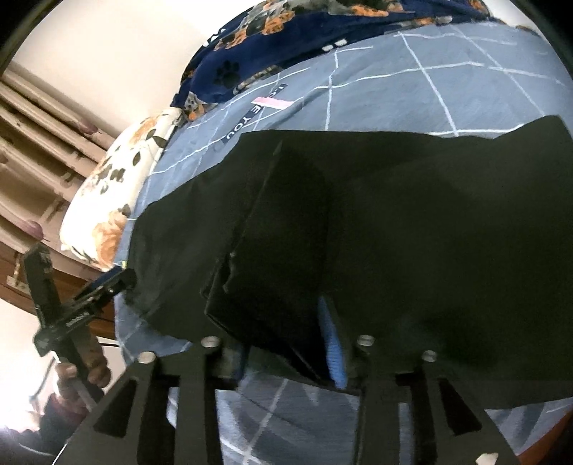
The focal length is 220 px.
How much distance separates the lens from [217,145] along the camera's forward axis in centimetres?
34.1

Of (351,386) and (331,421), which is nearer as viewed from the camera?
(351,386)

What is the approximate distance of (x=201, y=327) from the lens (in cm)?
18.3

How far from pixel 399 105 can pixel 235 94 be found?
1.300 ft

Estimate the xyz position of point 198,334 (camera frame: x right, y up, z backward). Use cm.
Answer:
(-8.1, -8.5, -18.1)

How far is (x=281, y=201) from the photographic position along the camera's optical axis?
0.385 ft

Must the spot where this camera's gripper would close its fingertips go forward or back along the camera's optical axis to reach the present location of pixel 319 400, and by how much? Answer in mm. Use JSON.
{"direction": "back", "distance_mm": 20}

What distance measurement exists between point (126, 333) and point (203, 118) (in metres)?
0.513

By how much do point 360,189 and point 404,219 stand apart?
41mm

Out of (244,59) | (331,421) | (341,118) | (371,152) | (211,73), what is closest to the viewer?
(331,421)

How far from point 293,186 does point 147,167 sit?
0.637 m

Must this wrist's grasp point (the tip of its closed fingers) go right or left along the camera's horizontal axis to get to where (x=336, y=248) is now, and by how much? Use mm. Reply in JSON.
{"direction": "right", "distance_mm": 33}

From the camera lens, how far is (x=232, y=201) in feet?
0.714

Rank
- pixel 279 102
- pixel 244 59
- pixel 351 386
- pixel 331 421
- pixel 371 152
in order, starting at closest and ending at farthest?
pixel 351 386 → pixel 331 421 → pixel 371 152 → pixel 279 102 → pixel 244 59

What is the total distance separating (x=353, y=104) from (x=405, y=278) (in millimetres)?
193

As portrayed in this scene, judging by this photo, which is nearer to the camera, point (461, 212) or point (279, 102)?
point (461, 212)

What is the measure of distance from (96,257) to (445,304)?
2.555 feet

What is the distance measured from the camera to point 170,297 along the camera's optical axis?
0.742ft

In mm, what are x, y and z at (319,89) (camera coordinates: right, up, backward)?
(44, 203, -236)

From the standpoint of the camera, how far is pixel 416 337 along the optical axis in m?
0.095

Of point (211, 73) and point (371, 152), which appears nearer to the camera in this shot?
point (371, 152)

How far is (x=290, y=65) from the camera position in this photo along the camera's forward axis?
32.5 cm

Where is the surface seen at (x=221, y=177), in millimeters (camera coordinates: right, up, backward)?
(-76, 78, -245)

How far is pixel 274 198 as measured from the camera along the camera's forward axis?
4.54 inches

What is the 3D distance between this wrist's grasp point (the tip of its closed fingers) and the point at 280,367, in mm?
47

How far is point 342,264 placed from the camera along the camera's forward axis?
0.448 feet

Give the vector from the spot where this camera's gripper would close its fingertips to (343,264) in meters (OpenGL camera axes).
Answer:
(0.036, 0.023, -0.007)
